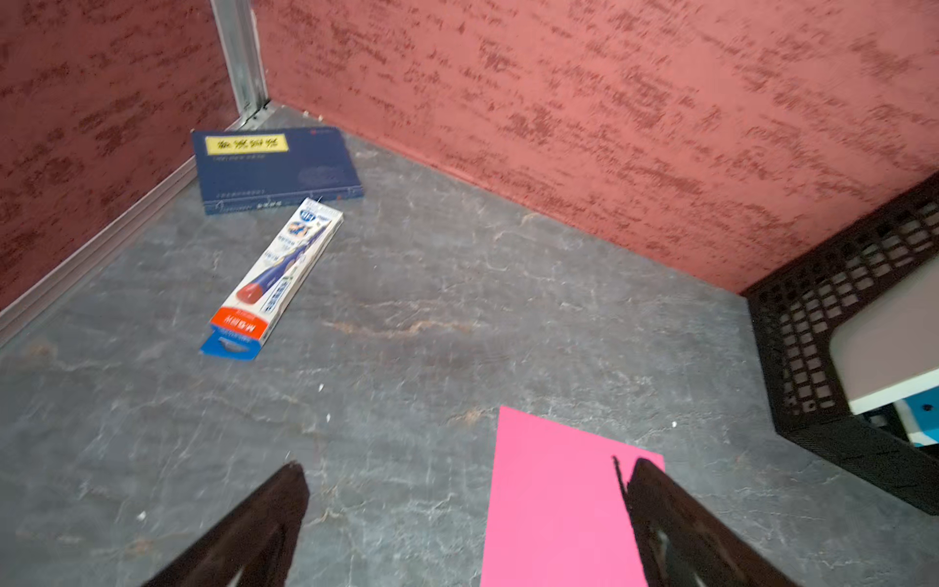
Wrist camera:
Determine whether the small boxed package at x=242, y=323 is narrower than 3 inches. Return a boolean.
True
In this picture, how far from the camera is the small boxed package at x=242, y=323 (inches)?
12.5 inches.
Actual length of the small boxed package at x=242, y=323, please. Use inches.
7.8 inches.
